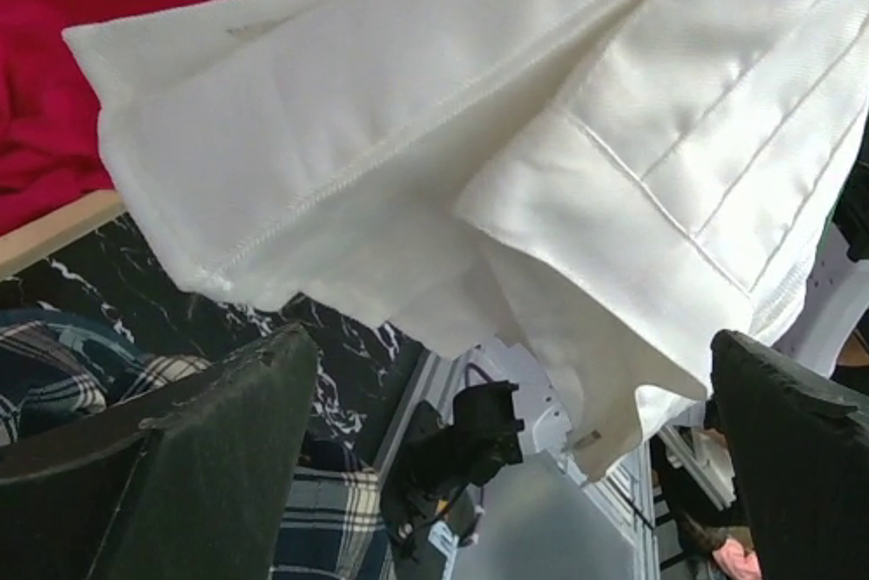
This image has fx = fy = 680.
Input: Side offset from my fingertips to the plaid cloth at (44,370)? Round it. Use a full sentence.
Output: The side offset from the fingertips to the plaid cloth at (44,370) works out to 10 inches to the left.
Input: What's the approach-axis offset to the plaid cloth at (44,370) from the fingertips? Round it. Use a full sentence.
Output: Ignoring sideways offset, the plaid cloth at (44,370) is ahead of the fingertips along the tool axis by 4 inches.
